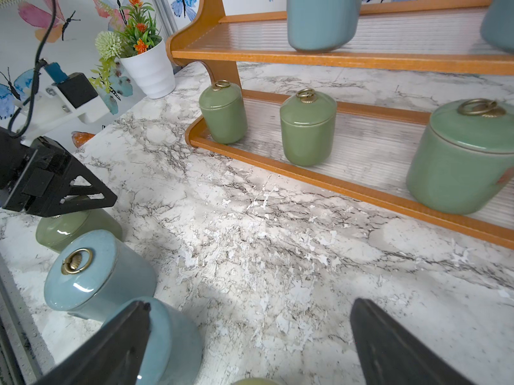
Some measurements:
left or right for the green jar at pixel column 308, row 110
Right.
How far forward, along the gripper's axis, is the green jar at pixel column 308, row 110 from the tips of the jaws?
Around 22.6 centimetres.
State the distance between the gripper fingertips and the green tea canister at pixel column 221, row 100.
Around 31.3 centimetres.
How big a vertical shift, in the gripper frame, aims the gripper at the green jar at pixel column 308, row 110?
5.1 centimetres up.
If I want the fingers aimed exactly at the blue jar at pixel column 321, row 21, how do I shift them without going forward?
6.7 centimetres right / 13.1 centimetres up.
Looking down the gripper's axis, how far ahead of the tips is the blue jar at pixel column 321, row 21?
Around 19.3 centimetres.
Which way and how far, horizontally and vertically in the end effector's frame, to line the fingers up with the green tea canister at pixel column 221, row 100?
4.5 centimetres left / 5.5 centimetres up.
